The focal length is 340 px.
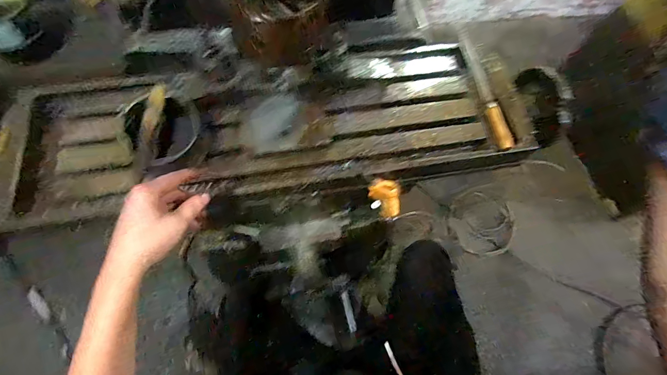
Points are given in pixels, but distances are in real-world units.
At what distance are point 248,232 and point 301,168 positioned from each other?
0.136 metres

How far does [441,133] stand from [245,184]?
0.326m

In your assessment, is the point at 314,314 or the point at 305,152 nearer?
the point at 305,152

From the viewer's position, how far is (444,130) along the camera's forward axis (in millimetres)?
571

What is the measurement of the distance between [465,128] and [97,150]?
58.6 cm

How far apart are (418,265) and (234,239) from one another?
0.374 metres

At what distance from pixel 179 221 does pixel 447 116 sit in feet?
1.437

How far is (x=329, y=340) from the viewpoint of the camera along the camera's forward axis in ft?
2.055

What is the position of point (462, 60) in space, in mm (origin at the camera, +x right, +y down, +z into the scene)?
(233, -230, 625)

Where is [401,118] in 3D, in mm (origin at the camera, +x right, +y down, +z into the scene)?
(112, -114, 571)

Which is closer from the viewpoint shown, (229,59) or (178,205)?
(178,205)

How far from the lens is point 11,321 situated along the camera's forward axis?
516mm

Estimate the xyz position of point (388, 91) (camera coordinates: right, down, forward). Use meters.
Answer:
(0.093, -0.163, 0.581)

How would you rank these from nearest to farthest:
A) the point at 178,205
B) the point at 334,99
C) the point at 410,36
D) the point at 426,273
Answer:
1. the point at 178,205
2. the point at 334,99
3. the point at 410,36
4. the point at 426,273

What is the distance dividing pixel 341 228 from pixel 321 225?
0.038m

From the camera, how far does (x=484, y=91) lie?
60.1 centimetres

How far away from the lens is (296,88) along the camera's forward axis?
1.741 ft

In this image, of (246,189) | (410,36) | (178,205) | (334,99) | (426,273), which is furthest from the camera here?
(426,273)

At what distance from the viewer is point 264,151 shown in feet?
1.637

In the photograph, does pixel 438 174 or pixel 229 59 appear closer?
pixel 229 59

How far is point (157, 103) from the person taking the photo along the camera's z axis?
0.461 m

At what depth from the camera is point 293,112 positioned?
0.526m

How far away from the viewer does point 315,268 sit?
0.655 meters
